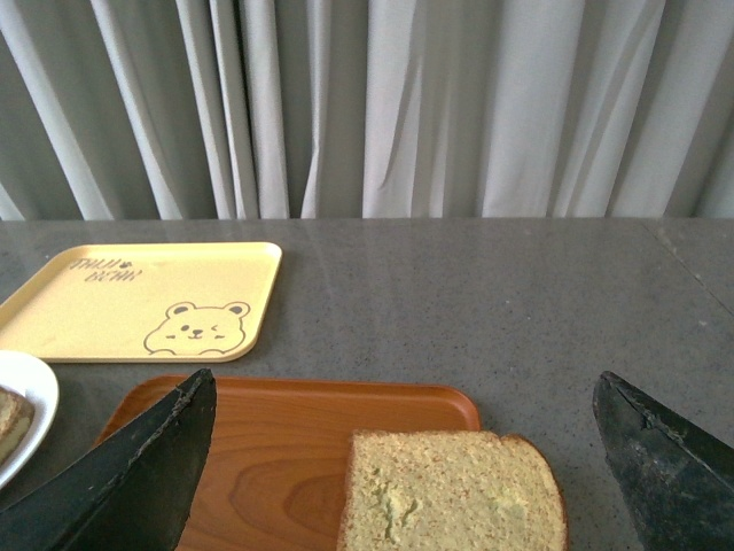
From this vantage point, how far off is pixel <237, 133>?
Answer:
approximately 631 millimetres
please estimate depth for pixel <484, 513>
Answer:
approximately 253 millimetres
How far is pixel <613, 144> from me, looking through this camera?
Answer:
approximately 602 millimetres
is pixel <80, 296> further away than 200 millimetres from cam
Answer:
yes
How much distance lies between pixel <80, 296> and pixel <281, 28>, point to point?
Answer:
approximately 410 millimetres
